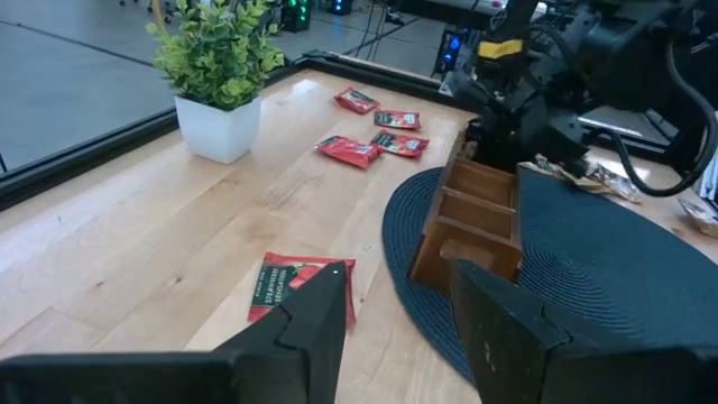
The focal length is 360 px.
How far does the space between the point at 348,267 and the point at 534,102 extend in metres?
0.240

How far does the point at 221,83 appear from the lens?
35.0 cm

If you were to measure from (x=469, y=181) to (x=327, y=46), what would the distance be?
13.651ft

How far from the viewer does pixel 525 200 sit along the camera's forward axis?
456 mm

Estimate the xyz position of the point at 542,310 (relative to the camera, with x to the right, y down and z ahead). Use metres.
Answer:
(0.035, 0.020, 0.071)

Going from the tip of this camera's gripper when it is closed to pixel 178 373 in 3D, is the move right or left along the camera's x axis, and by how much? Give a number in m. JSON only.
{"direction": "left", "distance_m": 0.028}

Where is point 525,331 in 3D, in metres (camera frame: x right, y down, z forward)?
(0.029, 0.022, 0.064)

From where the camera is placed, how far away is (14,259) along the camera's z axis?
263mm

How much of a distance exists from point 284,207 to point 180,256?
109 mm

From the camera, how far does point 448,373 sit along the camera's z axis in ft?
0.812

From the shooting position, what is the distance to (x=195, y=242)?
0.307m

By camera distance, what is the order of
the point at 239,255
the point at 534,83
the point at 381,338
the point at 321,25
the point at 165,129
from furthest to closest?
the point at 321,25 → the point at 165,129 → the point at 534,83 → the point at 239,255 → the point at 381,338

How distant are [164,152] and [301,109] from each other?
22.6 cm

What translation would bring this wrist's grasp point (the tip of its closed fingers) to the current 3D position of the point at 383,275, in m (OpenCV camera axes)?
(0.008, 0.041, 0.203)

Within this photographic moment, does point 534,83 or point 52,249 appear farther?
point 534,83

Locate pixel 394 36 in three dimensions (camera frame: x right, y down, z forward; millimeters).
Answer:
(406, -2124, 4548)

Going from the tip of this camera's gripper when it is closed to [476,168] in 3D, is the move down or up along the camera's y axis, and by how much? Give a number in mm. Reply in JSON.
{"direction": "up", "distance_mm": 55}

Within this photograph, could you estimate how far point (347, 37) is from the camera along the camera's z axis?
181.96 inches

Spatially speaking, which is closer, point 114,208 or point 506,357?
point 506,357

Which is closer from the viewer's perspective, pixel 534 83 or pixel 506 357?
pixel 506 357

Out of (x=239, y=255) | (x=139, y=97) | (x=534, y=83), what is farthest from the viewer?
(x=139, y=97)

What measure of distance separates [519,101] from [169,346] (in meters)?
0.368

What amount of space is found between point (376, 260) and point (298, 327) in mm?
262

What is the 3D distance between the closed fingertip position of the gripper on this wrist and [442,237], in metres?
0.181

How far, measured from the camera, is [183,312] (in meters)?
0.252

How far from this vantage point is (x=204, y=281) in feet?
0.906

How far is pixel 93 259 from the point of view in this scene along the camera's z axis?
0.275 meters
